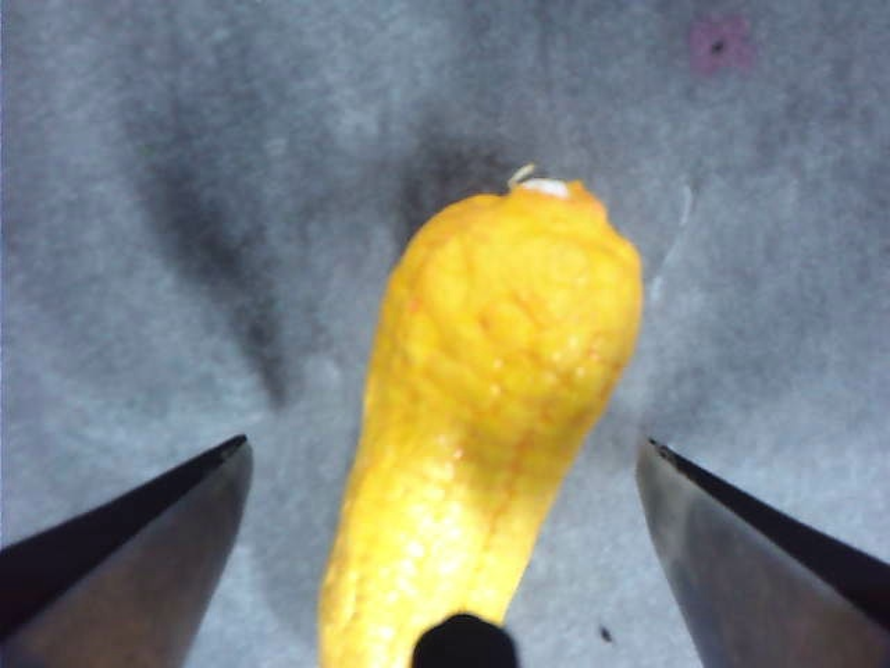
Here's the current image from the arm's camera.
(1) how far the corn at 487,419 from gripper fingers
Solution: 3.0 cm
